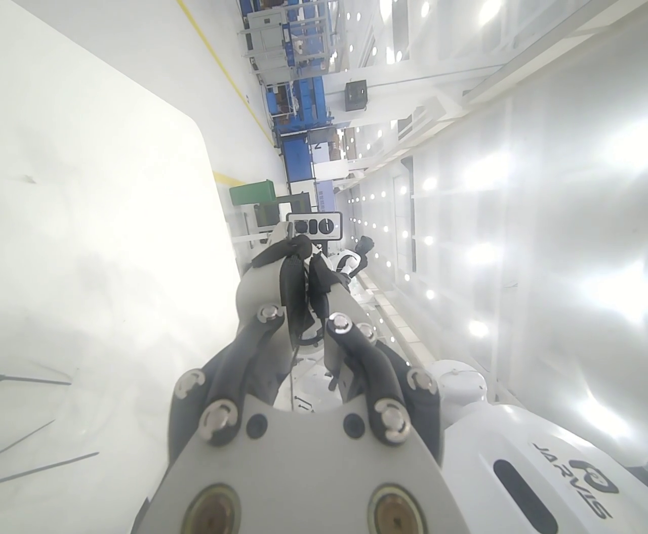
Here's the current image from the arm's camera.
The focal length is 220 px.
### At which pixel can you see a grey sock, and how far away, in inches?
Not in this picture

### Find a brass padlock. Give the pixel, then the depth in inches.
Can't see any brass padlock

